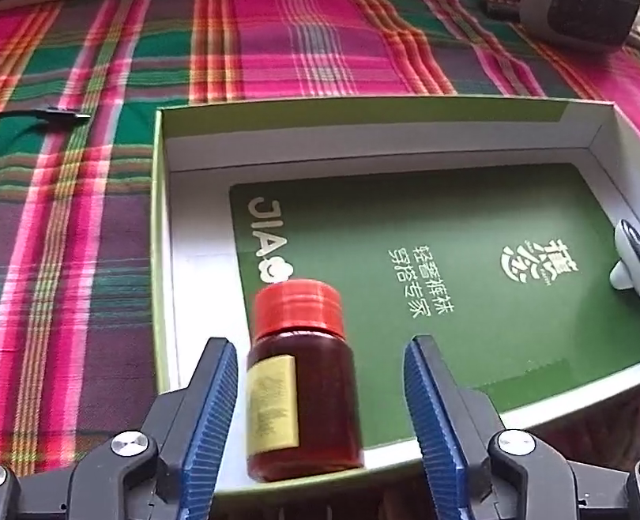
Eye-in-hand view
Q1. Please tell me the depth of point <569, 430> as seen from the camera. Reply in plain English.
A1. About 6.0 inches.

Q2. How far away does point <18, 179> sit from the point where this was shot? Reply in plain English.
A2. 7.6 inches, roughly.

Q3. Tell me if point <92, 9> is nearer to the camera than 27 inches. (Y/N)
A3. Y

